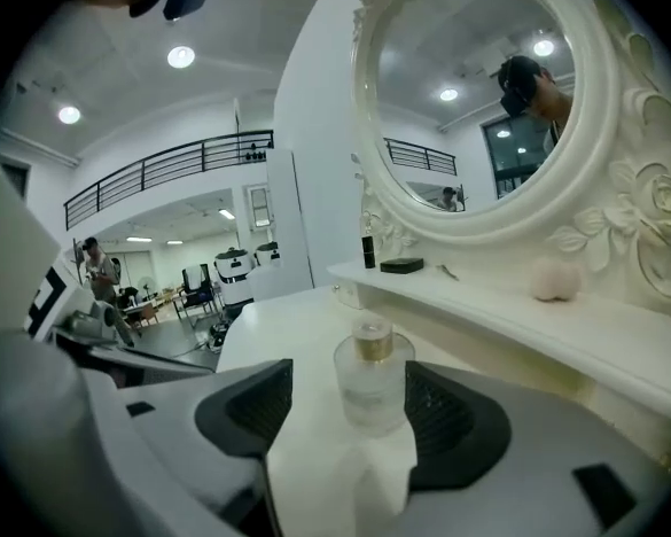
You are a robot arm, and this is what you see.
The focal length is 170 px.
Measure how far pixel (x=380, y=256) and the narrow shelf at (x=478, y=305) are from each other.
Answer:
Around 30.4 centimetres.
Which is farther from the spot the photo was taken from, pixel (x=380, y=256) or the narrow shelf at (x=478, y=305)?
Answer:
Pixel (x=380, y=256) is further.
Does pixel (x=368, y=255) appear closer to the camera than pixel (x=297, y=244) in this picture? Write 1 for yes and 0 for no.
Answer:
1
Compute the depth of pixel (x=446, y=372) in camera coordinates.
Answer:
I'd say 6.2 centimetres.
